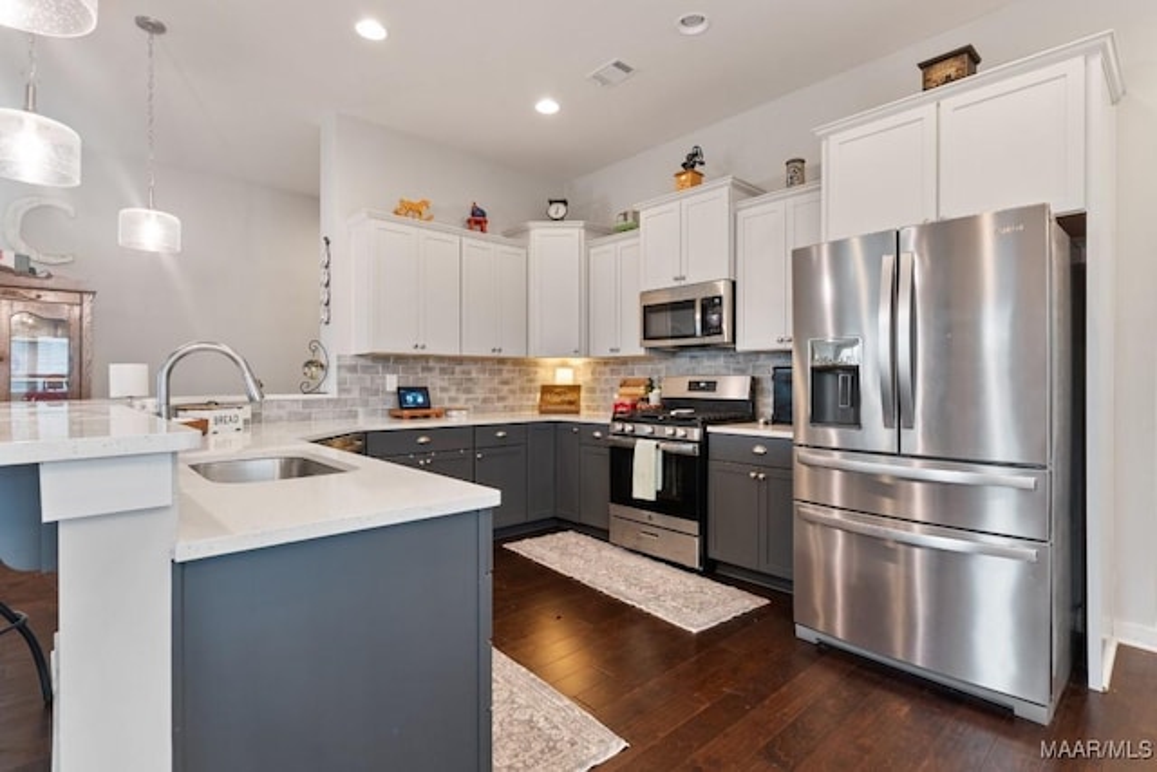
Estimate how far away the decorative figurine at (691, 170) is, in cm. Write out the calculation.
Opposite edges: (693, 145), (689, 188)
Physical span ≈ 29.9 cm
Span in pixels = √((693 - 689)² + (188 - 145)²) = 43 px
Focal length ≈ 590 px
Depth = focal length · physical span / span in pixels = 590 · 29.9 / 43 = 410.3 cm
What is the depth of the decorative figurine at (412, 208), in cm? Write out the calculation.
Opposite edges: (393, 209), (433, 215)
Physical span ≈ 29.6 cm
Span in pixels = √((433 - 393)² + (215 - 209)²) = 40 px
Depth = focal length · physical span / span in pixels = 590 · 29.6 / 40 = 436.6 cm
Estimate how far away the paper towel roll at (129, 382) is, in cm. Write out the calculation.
Opposite edges: (108, 380), (149, 380)
Physical span ≈ 23.5 cm
Span in pixels = 149 - 108 = 41 px
Depth = focal length · physical span / span in pixels = 590 · 23.5 / 41 = 338.2 cm
